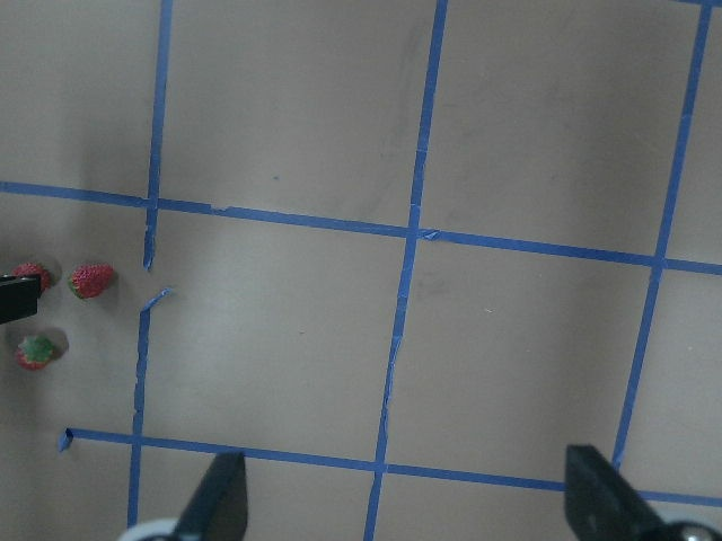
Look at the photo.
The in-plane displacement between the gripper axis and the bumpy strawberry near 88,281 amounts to 26 cm to the left and 2 cm up.
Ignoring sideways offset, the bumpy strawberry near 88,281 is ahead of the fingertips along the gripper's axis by 31 cm.
